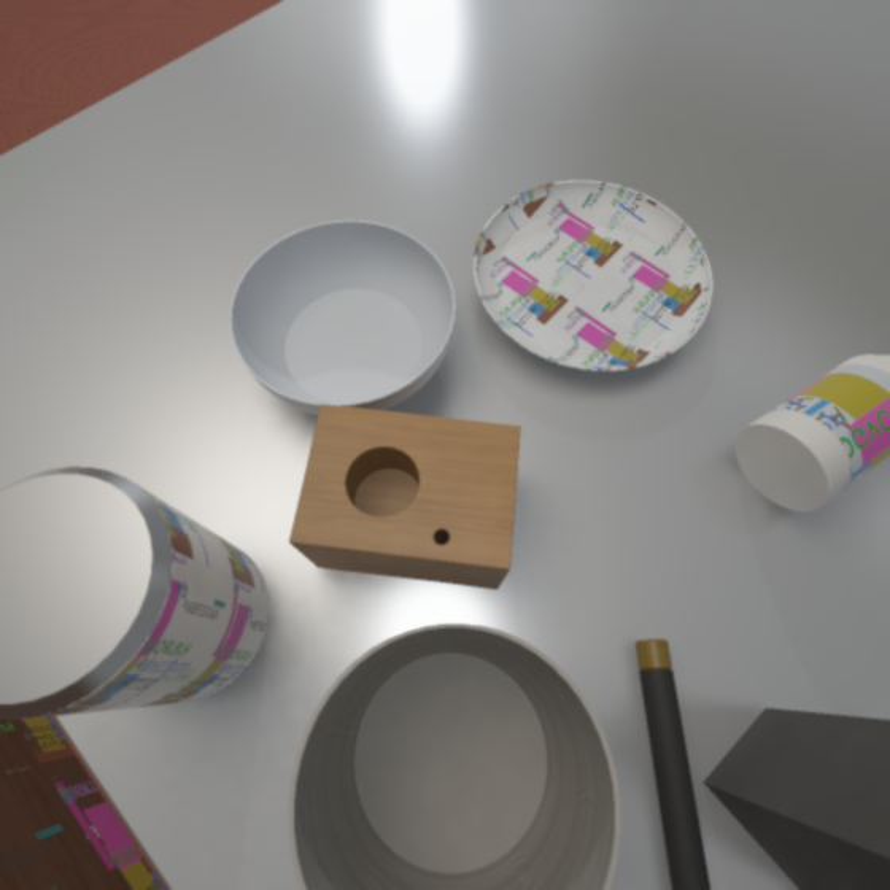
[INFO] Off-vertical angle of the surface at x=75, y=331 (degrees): 90 deg
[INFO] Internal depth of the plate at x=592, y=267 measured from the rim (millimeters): 12 millimeters
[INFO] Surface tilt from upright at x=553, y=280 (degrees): 90 deg
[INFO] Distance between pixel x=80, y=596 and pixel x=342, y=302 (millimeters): 216 millimeters
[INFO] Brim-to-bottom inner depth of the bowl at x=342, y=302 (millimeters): 35 millimeters
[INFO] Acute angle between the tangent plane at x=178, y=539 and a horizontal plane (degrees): 90 deg
